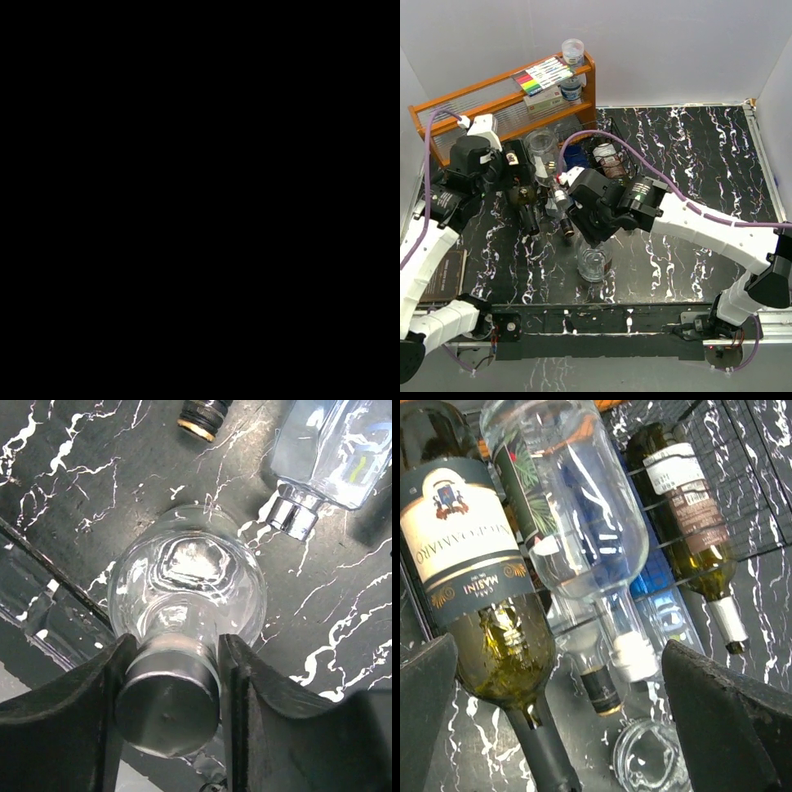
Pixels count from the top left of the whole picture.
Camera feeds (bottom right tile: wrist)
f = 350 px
In the depth comparison of the wine rack @ (764, 506) and the spot at (643, 450), the closer one is the spot at (643, 450).
Between the wine rack @ (764, 506) and the spot at (425, 558), the distance is 51.9cm.
The straight-line distance between the spot at (718, 567) and the spot at (760, 608) is 15.2cm.
The spot at (567, 486) lies at roughly 24.5cm from the camera.
Relative to the camera, the spot at (425, 558) sits at a depth of 21.7cm.
Of the spot at (718, 567) and the spot at (685, 429), the camera is closer to the spot at (718, 567).
A straight line from the spot at (731, 427) to the spot at (643, 450) would be 22.7cm long.
A string stretched from the spot at (685, 429) to the spot at (567, 486) would measure 36.9cm.
